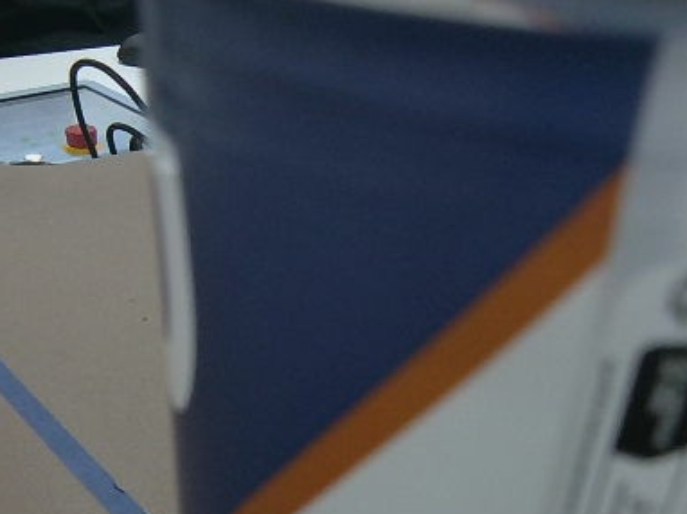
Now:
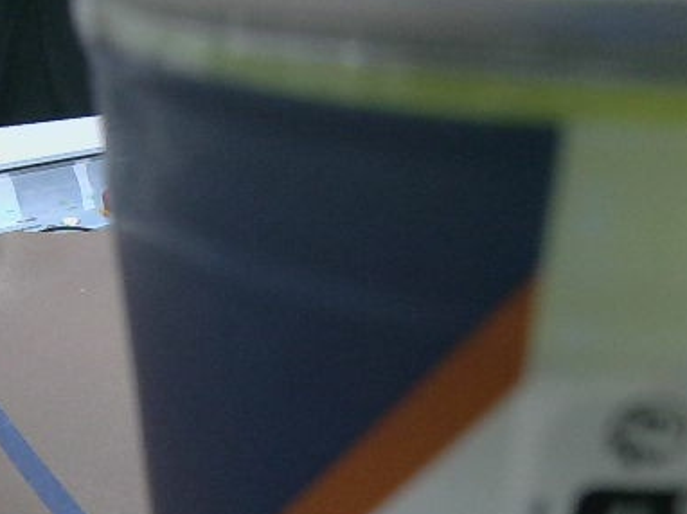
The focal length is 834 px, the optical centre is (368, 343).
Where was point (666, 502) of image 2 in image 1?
moved
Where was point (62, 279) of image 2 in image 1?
[31, 210]
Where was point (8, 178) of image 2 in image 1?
out of view
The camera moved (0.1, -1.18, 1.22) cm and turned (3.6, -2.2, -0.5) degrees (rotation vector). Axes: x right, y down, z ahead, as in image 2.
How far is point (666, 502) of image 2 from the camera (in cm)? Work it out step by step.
Same point in image 1: it moved, so can't triangulate
Depth by eye ≈ 13.5 cm
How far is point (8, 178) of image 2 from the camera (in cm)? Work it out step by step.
Same point in image 1: out of view, so can't triangulate
Depth by eye ≈ 88.0 cm
